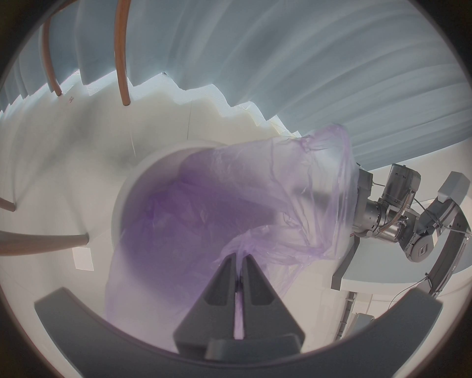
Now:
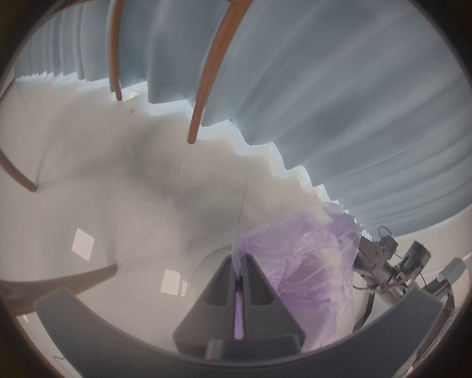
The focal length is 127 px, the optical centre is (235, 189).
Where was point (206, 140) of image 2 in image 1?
[142, 98]
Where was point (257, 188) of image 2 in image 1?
[201, 129]
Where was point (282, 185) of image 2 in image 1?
[230, 123]
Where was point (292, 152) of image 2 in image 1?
[231, 88]
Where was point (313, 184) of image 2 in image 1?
[266, 118]
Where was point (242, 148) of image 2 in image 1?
[180, 95]
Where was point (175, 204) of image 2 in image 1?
[123, 162]
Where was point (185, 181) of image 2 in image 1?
[128, 139]
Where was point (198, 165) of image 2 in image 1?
[137, 122]
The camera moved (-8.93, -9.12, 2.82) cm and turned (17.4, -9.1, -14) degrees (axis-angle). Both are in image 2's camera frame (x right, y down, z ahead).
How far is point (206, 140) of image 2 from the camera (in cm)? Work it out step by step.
In image 1: (142, 98)
Lens distortion: too large to triangulate
Estimated depth ≈ 42.3 cm
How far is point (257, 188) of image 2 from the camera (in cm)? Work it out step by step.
In image 1: (201, 129)
Lens distortion: small
With the camera's turn undone = (201, 129) rotated by (-17.4, 9.1, 14) degrees = (233, 169)
Disparity in x = 233 - 257 = -24 px
Pixels from centre = 233 - 235 = -2 px
Depth = (focal length * move right - pixels from centre * move ahead) / disparity = (127 * (-8.93) - (-2) * 2.82) / (-24) = (-1134.11 - (-5.64)) / (-24) = -1128.47 / (-24) = 47.0 cm
